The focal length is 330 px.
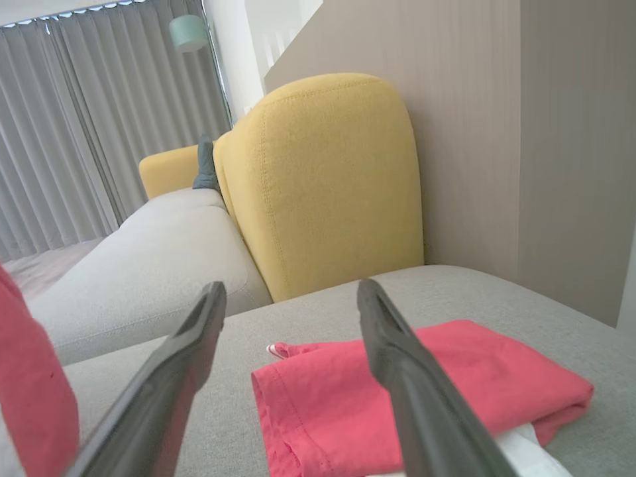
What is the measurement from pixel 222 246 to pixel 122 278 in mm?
263

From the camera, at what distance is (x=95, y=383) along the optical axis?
329 mm

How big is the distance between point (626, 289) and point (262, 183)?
2.201 ft

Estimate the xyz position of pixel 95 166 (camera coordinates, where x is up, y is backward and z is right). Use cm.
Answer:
(74.6, -319.1, -228.4)

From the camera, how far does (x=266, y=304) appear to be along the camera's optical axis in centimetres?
66.6

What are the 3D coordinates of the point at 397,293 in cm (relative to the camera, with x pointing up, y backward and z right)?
(-7.3, -44.0, 10.5)

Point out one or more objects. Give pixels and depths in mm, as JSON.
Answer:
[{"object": "pale green lamp", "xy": [188, 33], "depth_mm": 2858}]

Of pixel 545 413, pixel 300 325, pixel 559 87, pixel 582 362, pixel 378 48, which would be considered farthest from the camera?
pixel 378 48

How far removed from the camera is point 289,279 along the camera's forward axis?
1.958 feet

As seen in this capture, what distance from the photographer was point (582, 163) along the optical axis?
0.497 m

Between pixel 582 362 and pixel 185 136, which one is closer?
pixel 582 362

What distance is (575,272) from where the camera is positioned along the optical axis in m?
0.549

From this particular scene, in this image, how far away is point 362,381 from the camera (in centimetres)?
24.0

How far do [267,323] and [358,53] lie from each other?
66.0cm

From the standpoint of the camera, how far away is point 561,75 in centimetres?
44.9

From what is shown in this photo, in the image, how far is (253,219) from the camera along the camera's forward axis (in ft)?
2.026

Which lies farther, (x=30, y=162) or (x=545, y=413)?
(x=30, y=162)

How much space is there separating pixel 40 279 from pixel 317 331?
8.918ft
